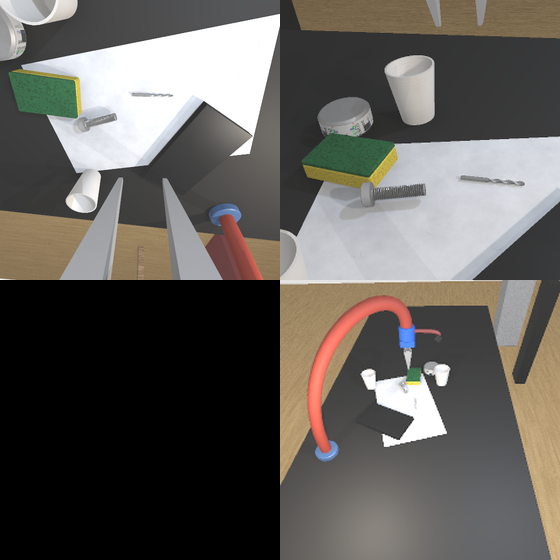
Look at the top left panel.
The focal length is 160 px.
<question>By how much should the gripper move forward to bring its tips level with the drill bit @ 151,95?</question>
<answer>8.0 inches.</answer>
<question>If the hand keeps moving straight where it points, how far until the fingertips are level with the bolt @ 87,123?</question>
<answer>7.5 inches.</answer>
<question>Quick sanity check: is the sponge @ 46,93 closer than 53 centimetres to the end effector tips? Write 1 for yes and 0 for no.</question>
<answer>1</answer>
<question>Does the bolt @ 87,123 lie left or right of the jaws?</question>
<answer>Left.</answer>
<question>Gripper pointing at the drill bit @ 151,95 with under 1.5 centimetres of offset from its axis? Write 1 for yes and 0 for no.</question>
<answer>0</answer>
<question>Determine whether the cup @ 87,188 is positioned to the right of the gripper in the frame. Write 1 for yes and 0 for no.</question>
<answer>0</answer>
